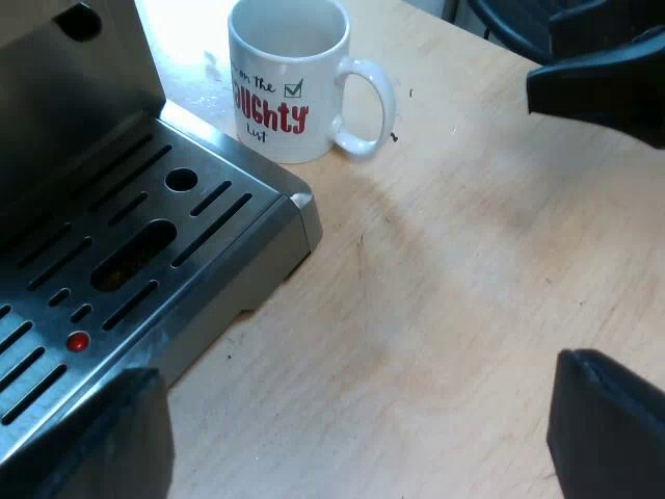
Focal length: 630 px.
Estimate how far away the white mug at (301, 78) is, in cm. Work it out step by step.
Physical size ≈ 10.4 cm
Edge pixels: (232, 84), (383, 73)
Size in pixels = sqrt((383 - 232)^2 + (84 - 73)^2) = 151 px
Depth = focal length * physical size / size in pixels = 630 * 10.4 / 151 = 43.4 cm
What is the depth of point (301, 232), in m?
0.386
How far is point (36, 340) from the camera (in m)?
0.310
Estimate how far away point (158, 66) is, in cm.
51.8
